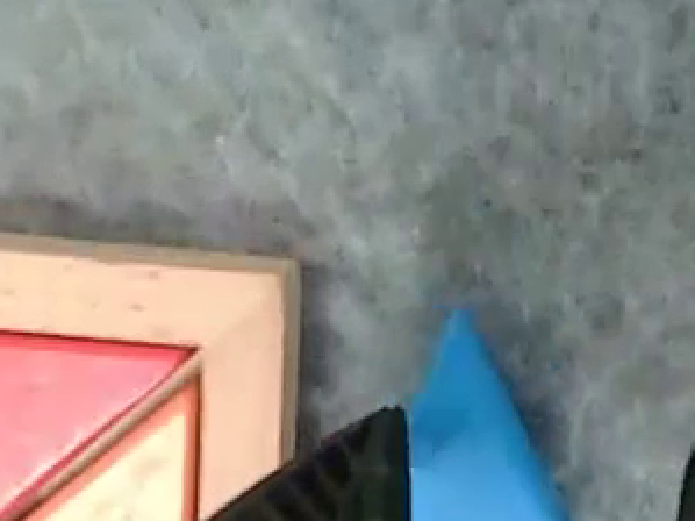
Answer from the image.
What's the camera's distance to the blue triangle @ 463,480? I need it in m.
0.126 m
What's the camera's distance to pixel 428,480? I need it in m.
0.127 m
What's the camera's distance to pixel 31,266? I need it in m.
0.126 m
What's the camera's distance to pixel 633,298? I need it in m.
0.126 m
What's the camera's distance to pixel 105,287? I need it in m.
0.125 m
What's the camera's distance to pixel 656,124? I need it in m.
0.121 m
